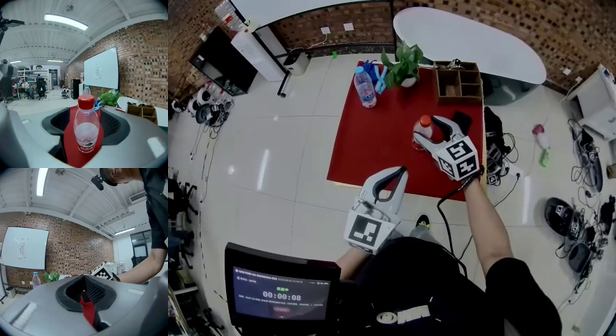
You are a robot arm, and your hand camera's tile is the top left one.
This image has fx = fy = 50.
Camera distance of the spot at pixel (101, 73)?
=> 1.17 m
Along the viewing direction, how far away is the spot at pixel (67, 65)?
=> 4.56 m
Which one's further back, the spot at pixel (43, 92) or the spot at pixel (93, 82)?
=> the spot at pixel (43, 92)
